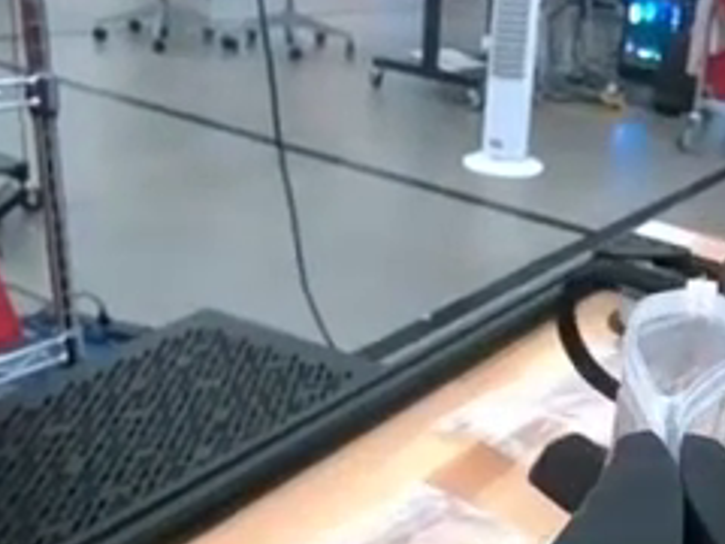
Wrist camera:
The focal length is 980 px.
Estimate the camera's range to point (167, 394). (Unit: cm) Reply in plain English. The camera is separated from point (167, 394) by 90 centimetres.
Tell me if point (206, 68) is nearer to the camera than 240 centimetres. No
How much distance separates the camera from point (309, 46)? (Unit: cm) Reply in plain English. Point (309, 46) lies at roughly 536 centimetres from the camera.
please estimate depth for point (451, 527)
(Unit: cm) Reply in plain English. From the lens, point (451, 527) is about 47 centimetres away.
